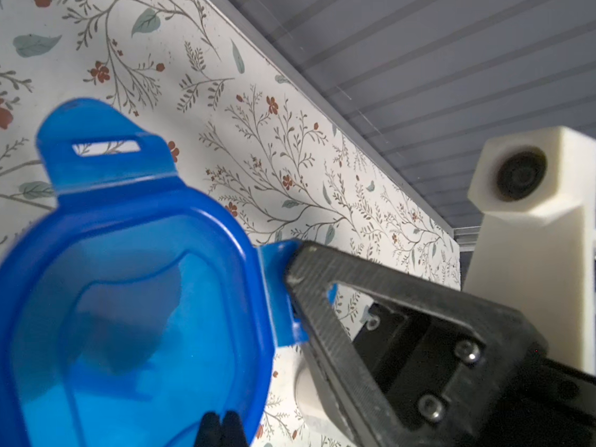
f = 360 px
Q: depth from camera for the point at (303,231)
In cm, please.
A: 39.2 centimetres
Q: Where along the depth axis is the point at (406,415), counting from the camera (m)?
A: 0.118 metres
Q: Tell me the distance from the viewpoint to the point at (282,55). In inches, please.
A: 16.9 inches
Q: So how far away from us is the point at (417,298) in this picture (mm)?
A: 114 millimetres
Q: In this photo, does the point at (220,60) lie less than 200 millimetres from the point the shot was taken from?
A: no
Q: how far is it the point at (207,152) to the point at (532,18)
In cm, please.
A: 32.3 centimetres
